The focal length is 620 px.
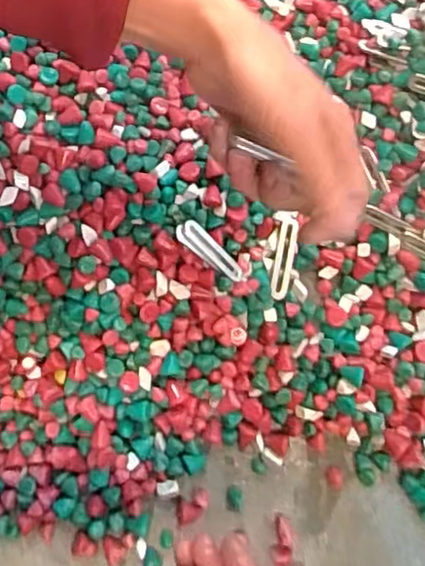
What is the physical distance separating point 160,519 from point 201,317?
0.459 feet

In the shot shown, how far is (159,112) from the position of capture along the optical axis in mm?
434

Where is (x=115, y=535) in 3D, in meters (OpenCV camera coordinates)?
(-0.066, 0.161, 0.460)

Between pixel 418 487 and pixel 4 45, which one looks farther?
pixel 418 487

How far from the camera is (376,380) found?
456 mm

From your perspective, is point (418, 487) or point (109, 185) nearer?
point (109, 185)

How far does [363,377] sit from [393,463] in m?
0.064

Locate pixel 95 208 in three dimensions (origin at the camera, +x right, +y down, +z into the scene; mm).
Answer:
(-80, -52, 420)

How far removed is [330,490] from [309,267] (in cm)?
14.9

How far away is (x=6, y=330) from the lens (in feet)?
1.436

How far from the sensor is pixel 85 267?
420mm

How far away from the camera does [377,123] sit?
449 millimetres

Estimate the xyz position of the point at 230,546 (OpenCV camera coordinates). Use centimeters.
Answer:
(0.7, 11.5, 31.9)

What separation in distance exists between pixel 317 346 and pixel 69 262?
7.25 inches

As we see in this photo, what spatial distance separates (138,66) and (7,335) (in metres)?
0.210

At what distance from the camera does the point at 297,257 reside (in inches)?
18.43

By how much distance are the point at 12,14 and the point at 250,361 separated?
0.933 feet

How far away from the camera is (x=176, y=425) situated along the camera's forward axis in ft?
1.484

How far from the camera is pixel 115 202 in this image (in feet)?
1.369

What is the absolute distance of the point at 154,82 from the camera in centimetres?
43.5
